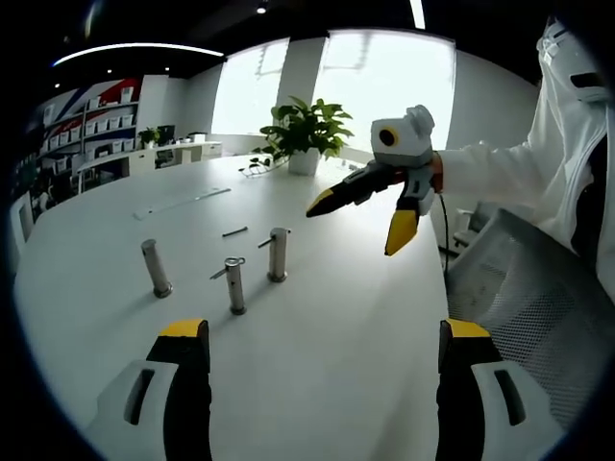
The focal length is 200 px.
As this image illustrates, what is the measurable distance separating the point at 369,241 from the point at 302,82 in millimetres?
2890

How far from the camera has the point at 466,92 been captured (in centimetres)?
145.6

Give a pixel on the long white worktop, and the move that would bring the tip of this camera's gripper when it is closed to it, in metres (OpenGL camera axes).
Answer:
[337,317], offset (0.015, -0.032, -0.095)

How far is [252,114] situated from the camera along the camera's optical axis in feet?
9.529

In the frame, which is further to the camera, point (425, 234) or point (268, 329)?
point (425, 234)

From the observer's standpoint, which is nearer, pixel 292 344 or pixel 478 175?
pixel 292 344

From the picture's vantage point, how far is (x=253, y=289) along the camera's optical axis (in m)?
0.225

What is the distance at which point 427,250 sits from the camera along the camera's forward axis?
398mm

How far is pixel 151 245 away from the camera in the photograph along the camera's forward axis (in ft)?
0.504

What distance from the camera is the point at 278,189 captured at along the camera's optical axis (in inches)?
24.18

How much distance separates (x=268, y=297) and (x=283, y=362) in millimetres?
85

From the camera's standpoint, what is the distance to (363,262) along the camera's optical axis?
0.319 m

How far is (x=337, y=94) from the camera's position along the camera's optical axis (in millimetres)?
2186

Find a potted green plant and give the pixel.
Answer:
(305, 133)

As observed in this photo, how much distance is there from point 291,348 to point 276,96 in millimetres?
3401

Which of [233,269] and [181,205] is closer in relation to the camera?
[233,269]

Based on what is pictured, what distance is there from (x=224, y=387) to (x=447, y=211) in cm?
256.2

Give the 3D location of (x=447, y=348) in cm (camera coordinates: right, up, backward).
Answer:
(6.1, -5.5, -7.3)

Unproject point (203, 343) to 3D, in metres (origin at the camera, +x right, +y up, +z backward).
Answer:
(-0.057, -0.053, -0.077)
